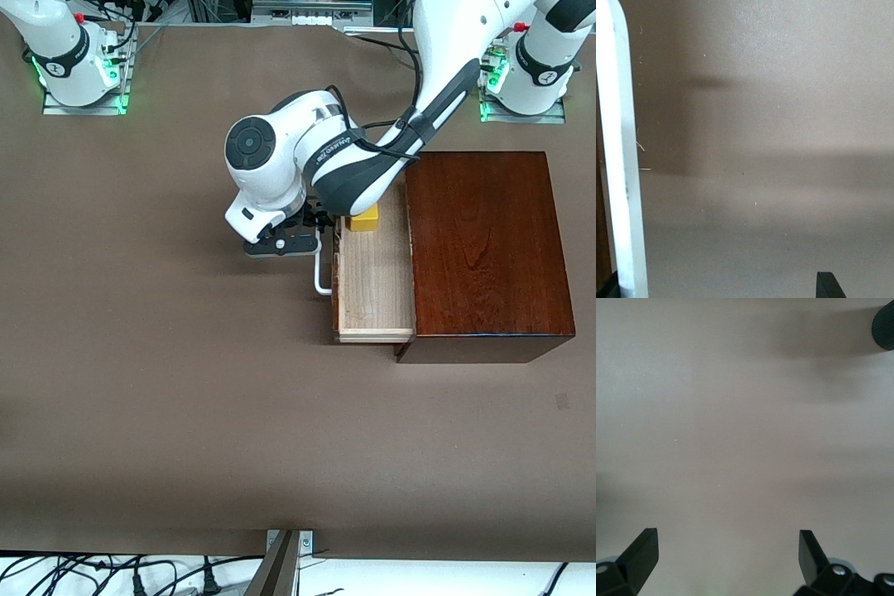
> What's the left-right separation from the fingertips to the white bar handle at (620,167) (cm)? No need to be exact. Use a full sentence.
With respect to the gripper tips, the lateral displacement of the white bar handle at (620,167) is 4 cm left.
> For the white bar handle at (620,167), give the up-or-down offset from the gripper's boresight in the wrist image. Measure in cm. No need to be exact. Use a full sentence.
To bring the jaws onto the white bar handle at (620,167) vertically in the wrist view, the gripper should travel 6 cm up.
